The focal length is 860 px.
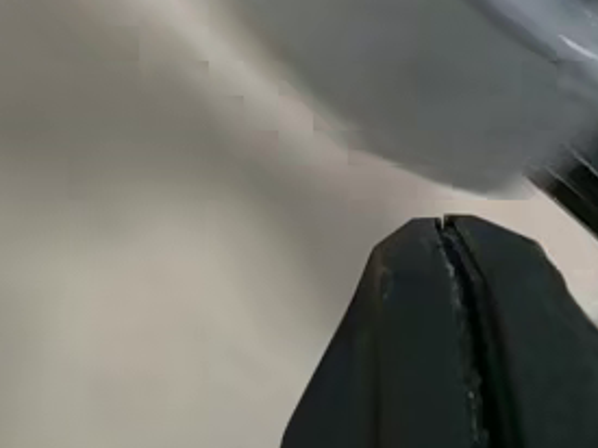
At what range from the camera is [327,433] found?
6.6 centimetres

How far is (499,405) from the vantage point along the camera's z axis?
65 mm

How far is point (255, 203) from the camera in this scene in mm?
236

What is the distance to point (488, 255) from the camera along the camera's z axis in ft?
0.262

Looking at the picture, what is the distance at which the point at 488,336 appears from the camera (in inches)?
2.79

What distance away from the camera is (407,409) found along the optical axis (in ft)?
0.210
